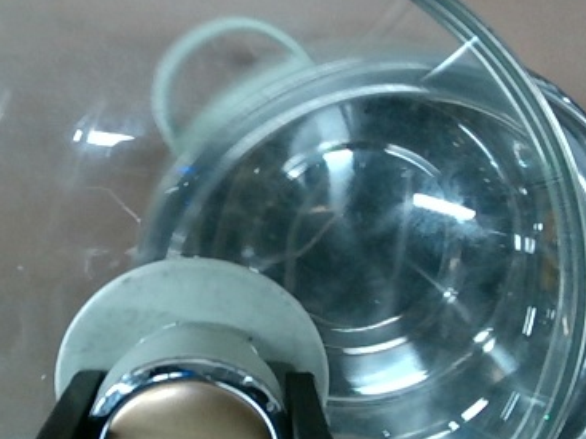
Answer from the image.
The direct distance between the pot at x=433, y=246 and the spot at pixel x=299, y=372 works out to 4.5 inches.
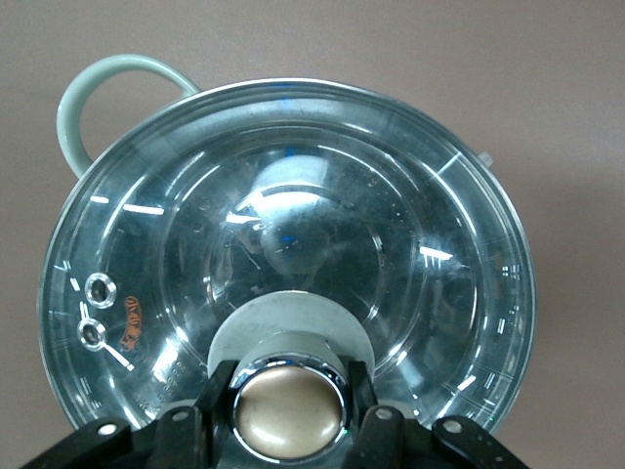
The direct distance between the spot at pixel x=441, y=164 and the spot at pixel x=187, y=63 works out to 8.2 inches.
